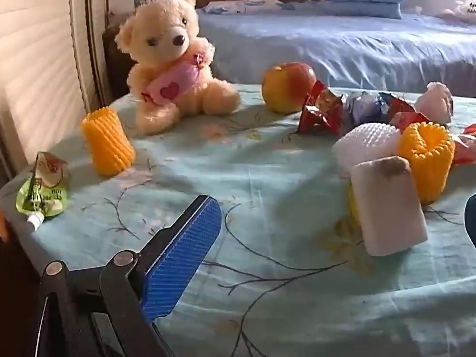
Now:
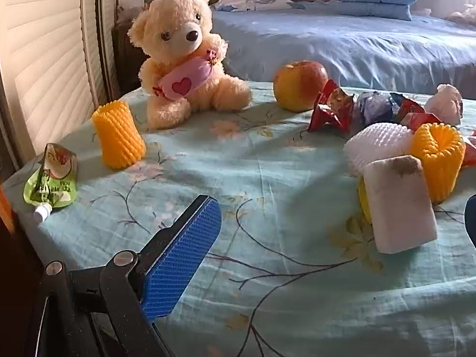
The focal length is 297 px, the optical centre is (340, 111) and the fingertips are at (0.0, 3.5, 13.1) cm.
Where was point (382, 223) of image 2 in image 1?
[371, 225]
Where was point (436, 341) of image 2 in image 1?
[428, 344]
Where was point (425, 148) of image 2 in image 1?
[413, 148]
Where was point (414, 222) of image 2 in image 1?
[403, 224]
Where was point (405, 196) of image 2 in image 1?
[393, 197]
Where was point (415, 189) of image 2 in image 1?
[404, 190]
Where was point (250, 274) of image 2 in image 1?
[239, 280]
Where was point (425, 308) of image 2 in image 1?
[416, 310]
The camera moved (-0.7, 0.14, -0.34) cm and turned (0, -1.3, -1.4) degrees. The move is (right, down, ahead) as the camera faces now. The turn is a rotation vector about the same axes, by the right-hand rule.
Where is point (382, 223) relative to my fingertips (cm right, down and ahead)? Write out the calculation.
Match in image 1: (371, 225)
Lens distortion: small
With the camera's turn undone = (371, 225) rotated by (0, 1.3, 1.4) degrees = (375, 226)
Shift in x = 375 - 382 = -7 px, too small to triangulate
Depth: about 22.3 cm
Right of the camera: about 3.3 cm
Down from the camera: about 8.9 cm
From the fingertips = (right, down, depth) - fingertips = (3.3, 8.9, 22.3) - (0.0, 3.5, 13.1) = (3.3, 5.4, 9.2) cm
Between the fingers? no
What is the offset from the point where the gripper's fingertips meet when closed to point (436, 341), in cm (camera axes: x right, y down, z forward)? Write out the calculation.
Match in image 1: (428, 344)
Lens distortion: too large to triangulate
Depth: about 15.1 cm
Right of the camera: about 6.6 cm
Down from the camera: about 16.0 cm
From the fingertips = (right, down, depth) - fingertips = (6.6, 16.0, 15.1) - (0.0, 3.5, 13.1) = (6.6, 12.5, 2.0) cm
Between the fingers? no
